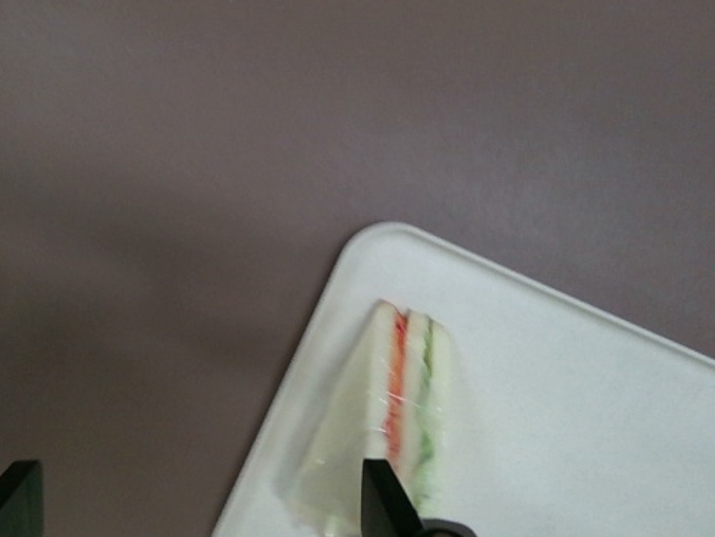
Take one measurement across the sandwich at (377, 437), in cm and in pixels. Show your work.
Actual size ~ 7.4 cm
Opposite edges: (324, 414), (435, 462)
Size in pixels = sqrt((435 - 324)**2 + (462 - 414)**2) = 121 px
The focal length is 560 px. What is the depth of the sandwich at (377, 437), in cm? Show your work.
Depth = focal length * actual size / size in pixels = 560 * 7.4 / 121 = 34.2 cm
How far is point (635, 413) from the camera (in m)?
0.34
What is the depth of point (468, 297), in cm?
34.5
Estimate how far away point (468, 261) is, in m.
0.34
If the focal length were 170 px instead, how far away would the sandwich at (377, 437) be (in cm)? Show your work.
Depth = focal length * actual size / size in pixels = 170 * 7.4 / 121 = 10.4 cm
